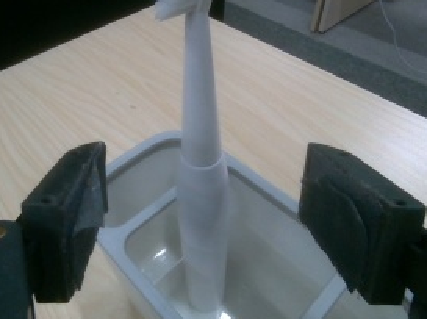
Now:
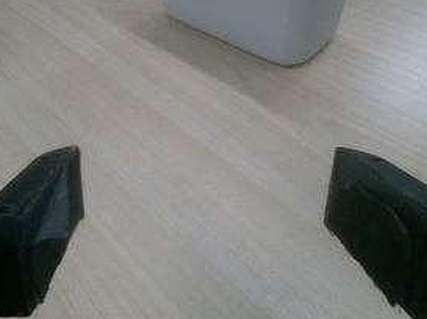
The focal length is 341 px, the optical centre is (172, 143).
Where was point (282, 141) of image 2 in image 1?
out of view
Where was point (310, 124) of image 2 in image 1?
out of view
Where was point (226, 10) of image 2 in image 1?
out of view
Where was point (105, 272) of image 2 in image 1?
out of view
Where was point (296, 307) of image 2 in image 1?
out of view
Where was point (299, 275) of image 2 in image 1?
out of view
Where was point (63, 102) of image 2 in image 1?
out of view
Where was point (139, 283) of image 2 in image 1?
out of view
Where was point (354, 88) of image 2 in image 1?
out of view
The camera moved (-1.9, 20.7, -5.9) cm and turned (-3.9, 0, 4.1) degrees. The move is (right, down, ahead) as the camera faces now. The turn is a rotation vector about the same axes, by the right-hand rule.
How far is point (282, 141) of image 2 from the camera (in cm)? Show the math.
Match in image 1: out of view, so can't triangulate
Depth ≈ 21.3 cm
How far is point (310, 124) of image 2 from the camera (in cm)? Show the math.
Match in image 1: out of view, so can't triangulate
Depth ≈ 21.9 cm
